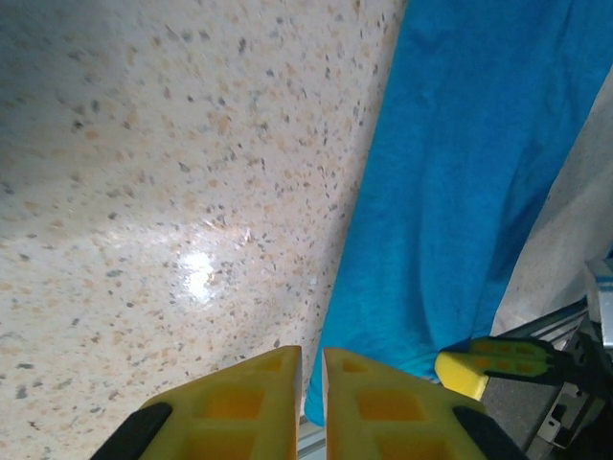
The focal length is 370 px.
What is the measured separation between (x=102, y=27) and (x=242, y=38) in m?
0.039

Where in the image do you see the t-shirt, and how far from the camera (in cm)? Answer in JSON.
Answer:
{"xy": [460, 172], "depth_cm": 20.5}

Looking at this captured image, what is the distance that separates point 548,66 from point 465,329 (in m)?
0.175

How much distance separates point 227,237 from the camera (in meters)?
0.140

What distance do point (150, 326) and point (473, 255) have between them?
20.2 centimetres

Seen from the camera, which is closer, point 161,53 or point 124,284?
point 161,53

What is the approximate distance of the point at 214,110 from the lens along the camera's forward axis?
0.383ft

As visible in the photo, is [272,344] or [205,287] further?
[272,344]

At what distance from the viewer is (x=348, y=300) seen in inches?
7.48

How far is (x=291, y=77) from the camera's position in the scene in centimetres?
12.8

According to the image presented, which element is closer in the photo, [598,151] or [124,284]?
[124,284]

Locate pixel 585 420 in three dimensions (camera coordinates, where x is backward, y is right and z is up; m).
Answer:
(-0.199, 0.150, -0.103)

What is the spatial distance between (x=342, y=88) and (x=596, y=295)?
0.604 ft

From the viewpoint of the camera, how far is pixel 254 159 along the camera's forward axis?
0.132 m

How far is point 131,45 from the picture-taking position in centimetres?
9.7

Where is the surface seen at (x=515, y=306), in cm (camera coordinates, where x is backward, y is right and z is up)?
(-38.7, 21.9, -8.0)

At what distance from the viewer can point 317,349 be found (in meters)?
0.206

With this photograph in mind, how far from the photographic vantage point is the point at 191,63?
107mm
